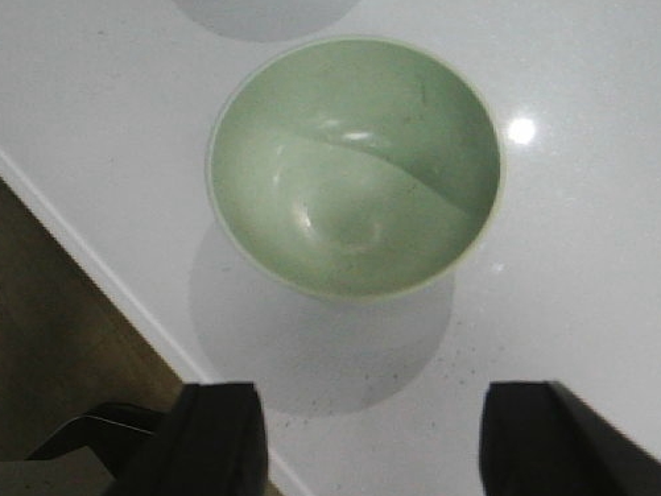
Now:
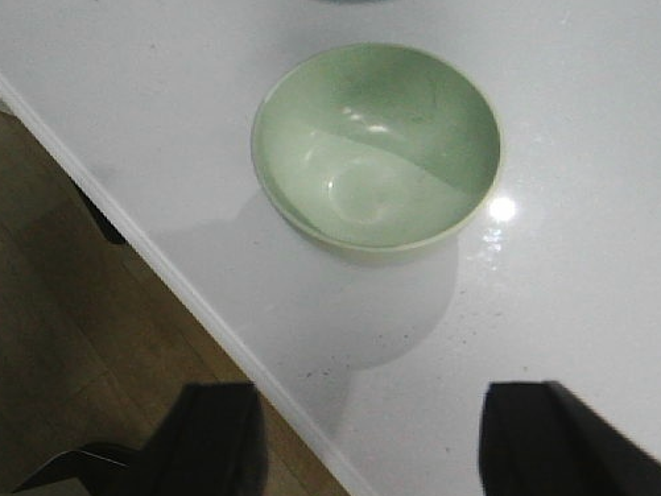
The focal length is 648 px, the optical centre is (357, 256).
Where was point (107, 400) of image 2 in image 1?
[117, 359]
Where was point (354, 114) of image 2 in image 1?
[330, 119]
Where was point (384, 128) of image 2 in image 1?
[367, 133]
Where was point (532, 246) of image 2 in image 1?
[539, 264]
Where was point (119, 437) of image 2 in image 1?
[131, 395]
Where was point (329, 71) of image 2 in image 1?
[298, 72]
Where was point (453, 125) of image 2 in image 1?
[446, 131]
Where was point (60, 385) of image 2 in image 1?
[69, 345]
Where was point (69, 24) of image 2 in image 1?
[7, 8]
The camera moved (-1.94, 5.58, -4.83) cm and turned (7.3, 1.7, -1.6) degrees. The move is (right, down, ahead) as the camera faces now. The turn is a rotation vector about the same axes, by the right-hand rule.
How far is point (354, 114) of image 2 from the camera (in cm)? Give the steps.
In image 1: (330, 119)
Lens distortion: small
Without the rotation = (330, 119) rotated by (-7.3, -1.7, 1.6) degrees = (314, 202)
Disparity in y = 202 − 114 = 88 px
Pixels from centre = 202 − 256 = -54 px
Depth = (focal length × move down − pixels from centre × move ahead) / disparity = (648 × 5.58 − (-54) × (-4.83)) / 88 = (3615.84 − 260.82) / 88 = 3355.02 / 88 = 38.1 cm
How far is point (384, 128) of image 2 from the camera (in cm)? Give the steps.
In image 1: (367, 133)
Lens distortion: small
Without the rotation = (367, 133) rotated by (-7.3, -1.7, 1.6) degrees = (350, 217)
Disparity in y = 217 − 128 = 89 px
Pixels from centre = 217 − 256 = -39 px
Depth = (focal length × move down − pixels from centre × move ahead) / disparity = (648 × 5.58 − (-39) × (-4.83)) / 89 = (3615.84 − 188.37) / 89 = 3427.47 / 89 = 38.5 cm
